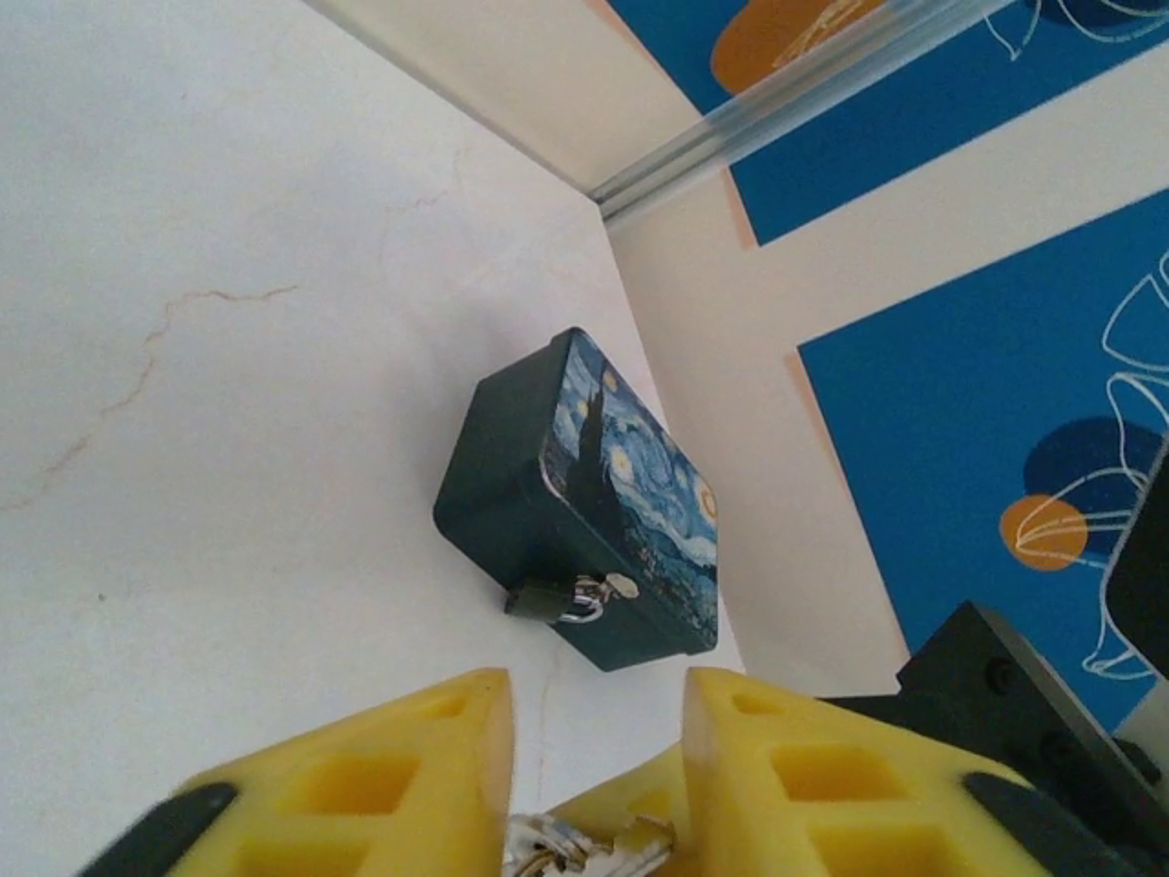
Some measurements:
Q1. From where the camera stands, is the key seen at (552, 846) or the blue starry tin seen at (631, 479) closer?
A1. the key

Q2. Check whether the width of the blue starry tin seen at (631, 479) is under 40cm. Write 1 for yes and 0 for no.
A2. 1

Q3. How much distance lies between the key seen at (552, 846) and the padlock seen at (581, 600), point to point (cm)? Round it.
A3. about 29cm

